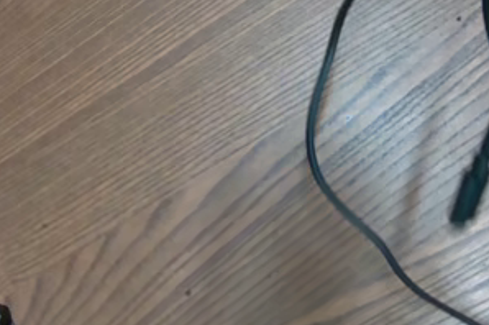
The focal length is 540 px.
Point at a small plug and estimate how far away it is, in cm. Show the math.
Position in the image: (475, 178)
Edge pixels: (457, 227), (484, 156)
Size in pixels = sqrt((484 - 457)**2 + (227 - 156)**2) = 76 px
Real size ~ 5.1 cm
Distance = focal length * real size / size in pixels = 540 * 5.1 / 76 = 36.2 cm
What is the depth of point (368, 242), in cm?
36.5
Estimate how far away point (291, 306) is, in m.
0.370
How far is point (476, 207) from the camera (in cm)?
35.6
